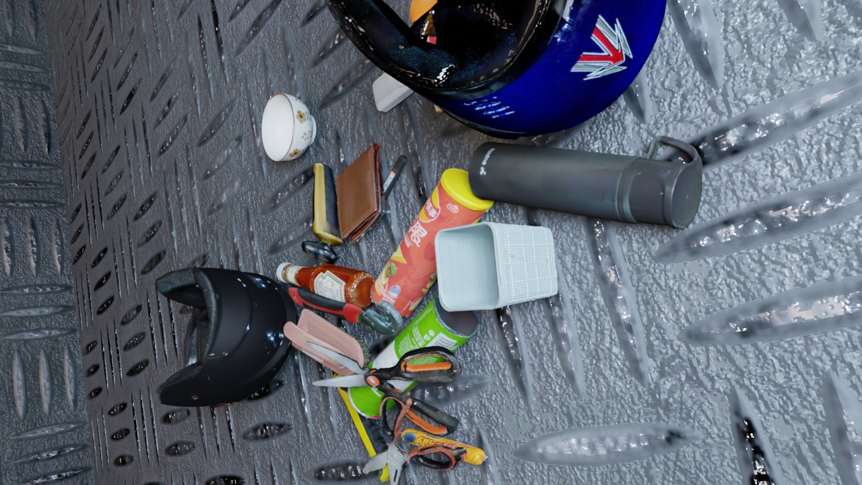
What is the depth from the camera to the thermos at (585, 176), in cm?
64.2
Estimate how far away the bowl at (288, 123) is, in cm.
105.7
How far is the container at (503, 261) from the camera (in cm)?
68.6
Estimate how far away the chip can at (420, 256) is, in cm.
80.4
